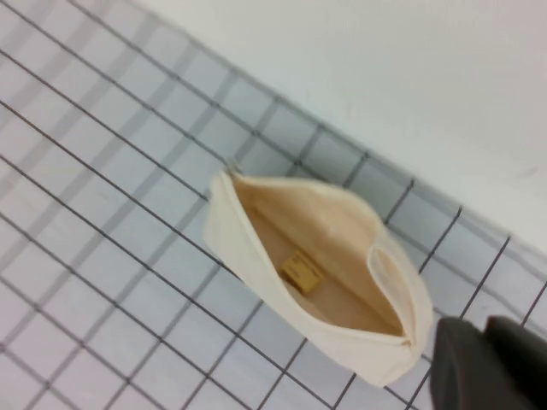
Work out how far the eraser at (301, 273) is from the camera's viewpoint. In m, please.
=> 0.458 m or so.
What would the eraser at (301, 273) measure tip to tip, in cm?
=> Around 3.5 cm, longest side.
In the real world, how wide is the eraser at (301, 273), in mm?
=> I'd put it at 24 mm.
